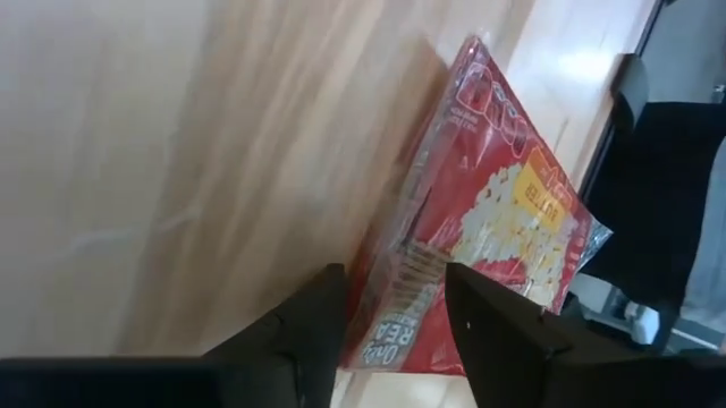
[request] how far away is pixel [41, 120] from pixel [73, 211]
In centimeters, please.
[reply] 1.7cm.
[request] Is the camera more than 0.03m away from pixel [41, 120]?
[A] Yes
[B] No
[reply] A
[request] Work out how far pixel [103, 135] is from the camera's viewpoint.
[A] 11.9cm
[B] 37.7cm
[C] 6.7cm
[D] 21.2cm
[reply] C
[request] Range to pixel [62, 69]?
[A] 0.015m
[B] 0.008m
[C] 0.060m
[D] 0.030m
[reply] C
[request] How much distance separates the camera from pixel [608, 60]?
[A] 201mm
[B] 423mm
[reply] A
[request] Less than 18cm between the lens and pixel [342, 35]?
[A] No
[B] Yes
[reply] B
